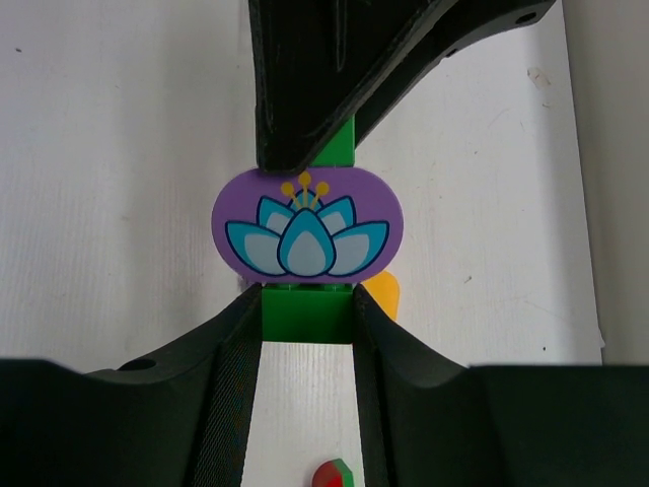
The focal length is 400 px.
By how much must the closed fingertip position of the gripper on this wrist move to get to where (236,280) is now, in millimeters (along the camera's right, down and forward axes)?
(-70, 10, 196)

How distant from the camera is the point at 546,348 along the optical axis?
16.74 inches

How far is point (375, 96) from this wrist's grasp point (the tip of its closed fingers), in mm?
80

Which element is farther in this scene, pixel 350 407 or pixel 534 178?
pixel 534 178

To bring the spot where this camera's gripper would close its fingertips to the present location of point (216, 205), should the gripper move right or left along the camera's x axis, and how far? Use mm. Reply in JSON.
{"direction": "left", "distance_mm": 28}

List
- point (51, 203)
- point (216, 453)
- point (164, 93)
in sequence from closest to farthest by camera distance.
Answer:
point (216, 453), point (51, 203), point (164, 93)

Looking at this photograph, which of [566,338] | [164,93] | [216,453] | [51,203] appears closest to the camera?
[216,453]

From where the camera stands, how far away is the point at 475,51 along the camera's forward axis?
17.72 inches

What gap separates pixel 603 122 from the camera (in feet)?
1.532

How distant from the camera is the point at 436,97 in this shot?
0.427 m

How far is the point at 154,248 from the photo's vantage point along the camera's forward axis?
0.330 meters

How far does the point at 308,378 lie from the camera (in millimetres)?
352

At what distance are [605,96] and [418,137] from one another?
0.249m

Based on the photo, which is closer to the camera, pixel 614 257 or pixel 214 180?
pixel 214 180

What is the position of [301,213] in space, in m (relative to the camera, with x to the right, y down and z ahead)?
(-0.007, -0.011, 0.127)

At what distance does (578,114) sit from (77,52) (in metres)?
0.546

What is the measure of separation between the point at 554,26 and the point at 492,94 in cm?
14.5

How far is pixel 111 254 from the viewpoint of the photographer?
0.321m

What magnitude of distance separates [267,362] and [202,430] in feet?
0.926

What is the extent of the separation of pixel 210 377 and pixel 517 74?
1.687ft

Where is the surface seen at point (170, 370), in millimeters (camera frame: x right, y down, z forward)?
(-28, 22, 71)

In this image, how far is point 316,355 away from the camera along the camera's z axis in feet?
1.171

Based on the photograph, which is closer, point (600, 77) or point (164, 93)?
point (164, 93)

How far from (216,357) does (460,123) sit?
0.421 metres

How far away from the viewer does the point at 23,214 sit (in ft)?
1.008

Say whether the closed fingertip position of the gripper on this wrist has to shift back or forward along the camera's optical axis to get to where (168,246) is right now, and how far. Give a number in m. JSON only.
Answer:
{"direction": "forward", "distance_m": 0.184}

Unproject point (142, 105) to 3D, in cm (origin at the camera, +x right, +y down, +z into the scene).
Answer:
(-15.8, -12.5, 34.2)
